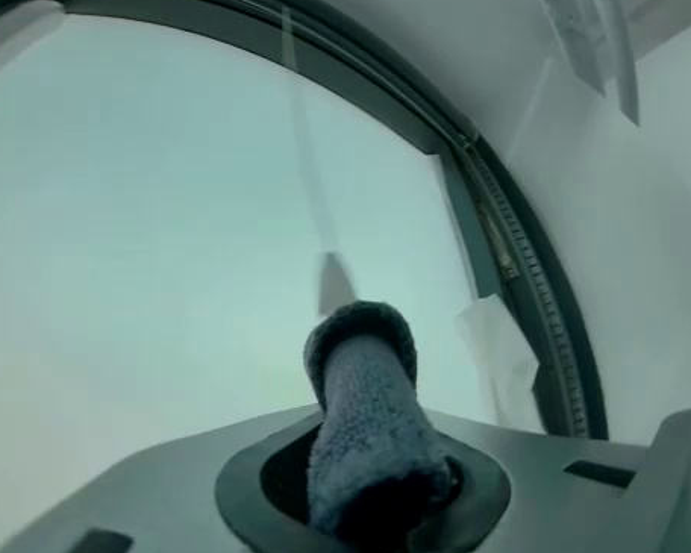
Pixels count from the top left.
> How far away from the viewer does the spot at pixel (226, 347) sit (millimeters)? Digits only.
148
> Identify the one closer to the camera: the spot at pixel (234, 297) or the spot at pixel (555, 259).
spot at pixel (234, 297)
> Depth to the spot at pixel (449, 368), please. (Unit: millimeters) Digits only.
259
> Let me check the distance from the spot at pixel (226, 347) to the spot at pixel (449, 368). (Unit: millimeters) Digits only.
251
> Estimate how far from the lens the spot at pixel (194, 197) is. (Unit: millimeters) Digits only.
171
